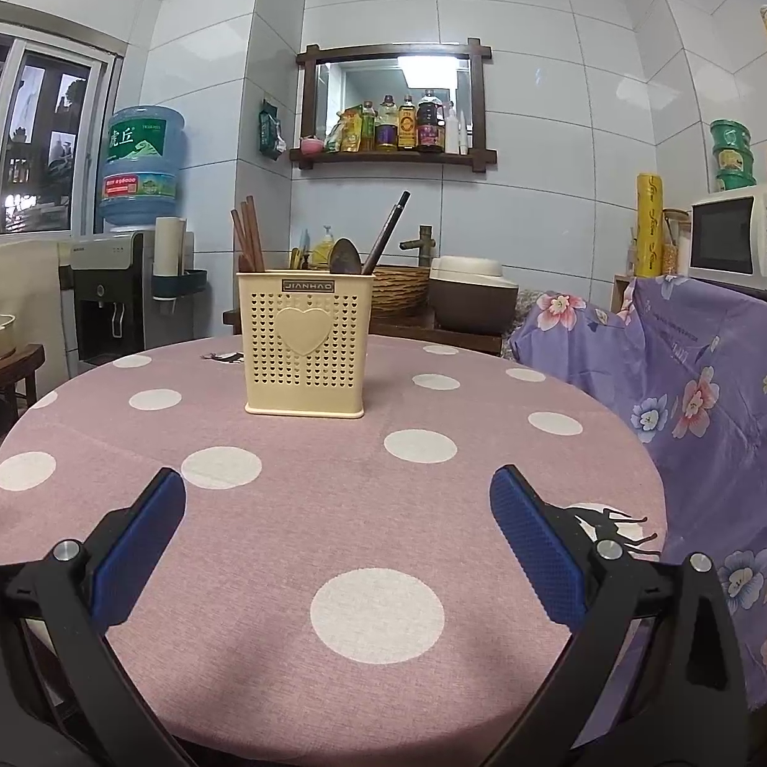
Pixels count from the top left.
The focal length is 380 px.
will need to grip the cream perforated utensil holder, how wide is it Answer: It's about 12.9 centimetres across.
Say the depth of the cream perforated utensil holder. Answer: The camera is 38.6 centimetres from the cream perforated utensil holder.
